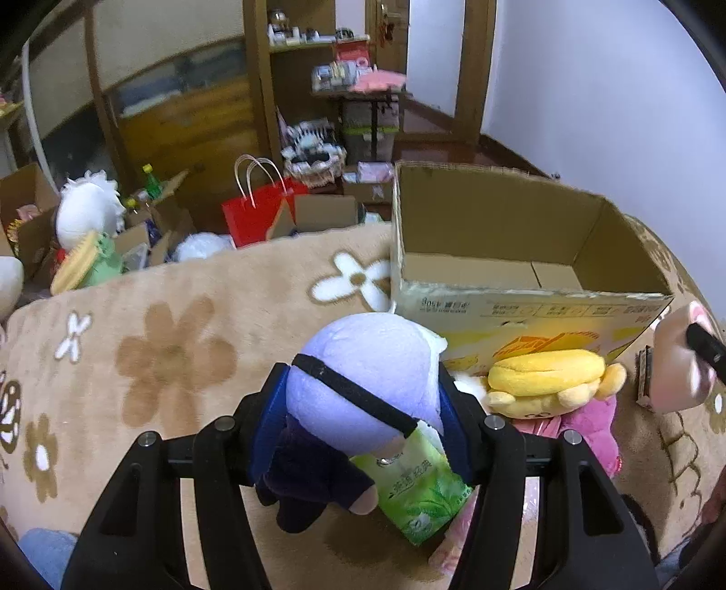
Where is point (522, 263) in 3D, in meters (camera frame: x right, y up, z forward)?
(0.185, 0.038, 0.279)

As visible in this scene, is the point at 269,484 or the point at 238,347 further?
the point at 238,347

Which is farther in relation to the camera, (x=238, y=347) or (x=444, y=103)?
(x=444, y=103)

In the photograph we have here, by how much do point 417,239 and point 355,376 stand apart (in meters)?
0.208

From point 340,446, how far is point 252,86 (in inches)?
44.50

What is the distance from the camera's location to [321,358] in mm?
100

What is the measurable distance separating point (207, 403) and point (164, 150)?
48.38 inches

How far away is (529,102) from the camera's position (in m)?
1.192

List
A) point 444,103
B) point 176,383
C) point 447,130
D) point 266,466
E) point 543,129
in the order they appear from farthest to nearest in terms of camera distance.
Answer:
point 447,130, point 444,103, point 543,129, point 176,383, point 266,466

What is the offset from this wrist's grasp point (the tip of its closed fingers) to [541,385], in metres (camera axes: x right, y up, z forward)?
(0.105, -0.016, 0.000)

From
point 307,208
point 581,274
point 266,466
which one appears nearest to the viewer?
point 266,466

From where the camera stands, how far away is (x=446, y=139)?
1.737m

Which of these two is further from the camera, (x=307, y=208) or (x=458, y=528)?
(x=307, y=208)

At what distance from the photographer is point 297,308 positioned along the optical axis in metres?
0.257

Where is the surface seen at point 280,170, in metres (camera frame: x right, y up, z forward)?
(-0.325, 0.522, 1.049)

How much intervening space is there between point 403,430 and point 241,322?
0.659 feet

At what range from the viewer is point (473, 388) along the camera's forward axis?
0.171m

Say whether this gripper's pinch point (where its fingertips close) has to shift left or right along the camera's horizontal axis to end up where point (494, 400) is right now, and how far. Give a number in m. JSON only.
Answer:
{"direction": "right", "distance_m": 0.083}

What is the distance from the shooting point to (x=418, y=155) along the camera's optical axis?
1.578m

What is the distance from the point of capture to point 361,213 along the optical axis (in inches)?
36.66

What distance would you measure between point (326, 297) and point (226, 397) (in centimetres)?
13.0

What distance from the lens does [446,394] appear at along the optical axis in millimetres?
90

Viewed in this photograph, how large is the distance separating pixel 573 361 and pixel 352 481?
5.44 inches

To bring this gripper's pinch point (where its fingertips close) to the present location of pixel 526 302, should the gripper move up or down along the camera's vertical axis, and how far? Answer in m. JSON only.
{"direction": "up", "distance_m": 0.032}

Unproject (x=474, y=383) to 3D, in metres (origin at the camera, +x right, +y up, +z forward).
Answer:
(0.079, -0.059, 0.174)

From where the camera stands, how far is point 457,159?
1.593 m

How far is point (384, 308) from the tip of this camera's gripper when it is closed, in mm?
131
